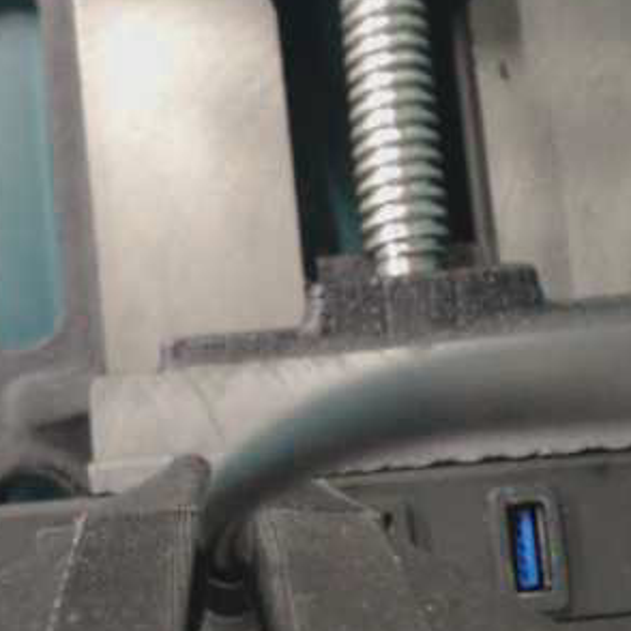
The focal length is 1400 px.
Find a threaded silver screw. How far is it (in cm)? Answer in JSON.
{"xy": [393, 121], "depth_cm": 21.0}
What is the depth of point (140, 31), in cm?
22.6
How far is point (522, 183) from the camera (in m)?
0.224
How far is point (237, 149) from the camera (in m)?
0.223
